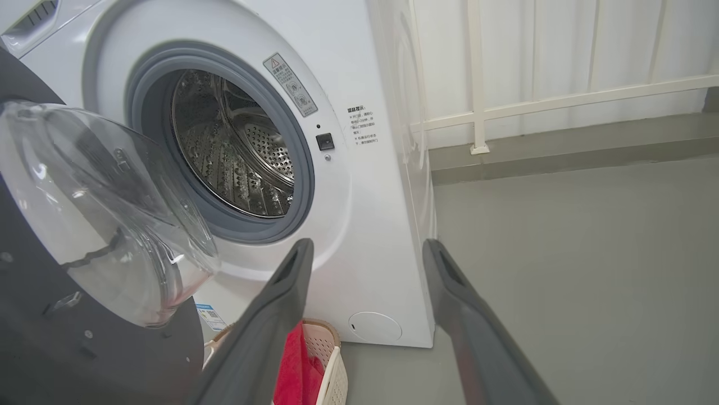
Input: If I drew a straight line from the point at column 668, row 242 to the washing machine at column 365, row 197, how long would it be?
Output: Approx. 740 mm.
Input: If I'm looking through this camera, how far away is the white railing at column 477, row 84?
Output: Approx. 912 mm.
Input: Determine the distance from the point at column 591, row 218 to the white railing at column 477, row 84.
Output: Approx. 529 mm.
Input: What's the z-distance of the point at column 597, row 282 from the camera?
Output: Approx. 560 mm.
